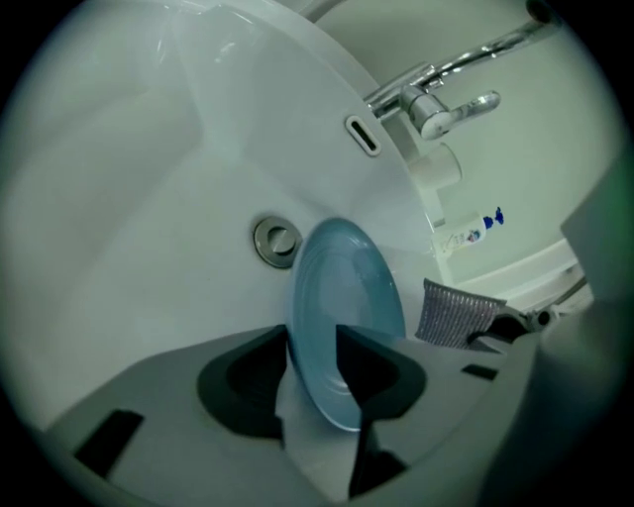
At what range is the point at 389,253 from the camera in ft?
0.903

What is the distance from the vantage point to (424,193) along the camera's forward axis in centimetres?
21.1

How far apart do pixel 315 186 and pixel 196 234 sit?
0.143 metres

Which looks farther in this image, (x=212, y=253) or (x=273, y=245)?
(x=273, y=245)

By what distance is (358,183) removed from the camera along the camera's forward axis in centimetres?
17.9

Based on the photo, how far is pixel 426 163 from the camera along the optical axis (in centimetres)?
17.4

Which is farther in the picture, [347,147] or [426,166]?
[426,166]

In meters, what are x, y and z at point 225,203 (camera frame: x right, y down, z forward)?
(-0.091, -0.051, 0.132)

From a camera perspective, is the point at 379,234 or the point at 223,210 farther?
the point at 379,234

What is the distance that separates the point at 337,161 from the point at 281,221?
0.317 feet

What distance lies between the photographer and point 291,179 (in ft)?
0.569

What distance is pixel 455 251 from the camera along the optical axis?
0.310 metres

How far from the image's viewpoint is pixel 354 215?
21.4 cm

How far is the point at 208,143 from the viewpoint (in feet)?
0.396

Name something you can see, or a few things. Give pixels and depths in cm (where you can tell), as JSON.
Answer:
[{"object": "scrubber", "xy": [451, 311]}, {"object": "plate", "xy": [350, 296]}, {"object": "drain", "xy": [275, 242], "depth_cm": 16.1}]

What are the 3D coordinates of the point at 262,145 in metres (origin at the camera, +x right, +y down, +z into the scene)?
(-0.061, -0.122, 0.141)

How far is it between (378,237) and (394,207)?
0.198ft

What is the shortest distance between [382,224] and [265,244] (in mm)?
181
